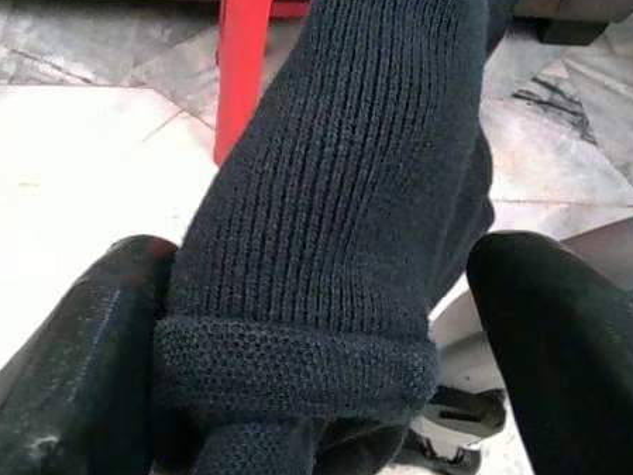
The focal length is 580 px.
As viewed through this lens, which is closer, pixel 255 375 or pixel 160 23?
pixel 255 375

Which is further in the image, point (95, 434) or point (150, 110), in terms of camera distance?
point (150, 110)

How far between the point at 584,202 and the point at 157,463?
3.843 ft

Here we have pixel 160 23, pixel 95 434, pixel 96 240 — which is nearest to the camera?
pixel 95 434

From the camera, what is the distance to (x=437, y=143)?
9.1 cm

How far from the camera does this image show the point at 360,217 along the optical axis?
0.085 m

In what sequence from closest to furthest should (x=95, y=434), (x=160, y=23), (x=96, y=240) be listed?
1. (x=95, y=434)
2. (x=96, y=240)
3. (x=160, y=23)

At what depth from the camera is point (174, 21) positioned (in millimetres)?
1231

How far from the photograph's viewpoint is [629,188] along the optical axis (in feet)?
3.761

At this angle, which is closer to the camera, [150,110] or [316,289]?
[316,289]

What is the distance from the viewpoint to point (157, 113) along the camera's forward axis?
109.2 centimetres

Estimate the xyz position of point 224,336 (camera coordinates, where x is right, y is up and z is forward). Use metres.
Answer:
(-0.011, -0.012, 0.071)

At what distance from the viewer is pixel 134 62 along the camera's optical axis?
115.5 centimetres

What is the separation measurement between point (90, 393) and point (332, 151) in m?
0.046

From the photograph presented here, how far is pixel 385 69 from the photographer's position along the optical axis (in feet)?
0.287

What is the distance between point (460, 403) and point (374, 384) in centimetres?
44.7

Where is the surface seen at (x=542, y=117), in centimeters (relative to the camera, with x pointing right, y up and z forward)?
(47.9, 25.6, 122.0)

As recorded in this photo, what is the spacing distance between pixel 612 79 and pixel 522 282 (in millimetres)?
1427

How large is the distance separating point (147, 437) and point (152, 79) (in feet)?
3.809

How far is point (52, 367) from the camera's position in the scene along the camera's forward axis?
2.48 inches

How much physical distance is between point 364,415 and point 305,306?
0.70 inches

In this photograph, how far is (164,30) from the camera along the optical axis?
3.985 feet

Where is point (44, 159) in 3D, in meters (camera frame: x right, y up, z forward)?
(-0.493, 0.141, 1.003)
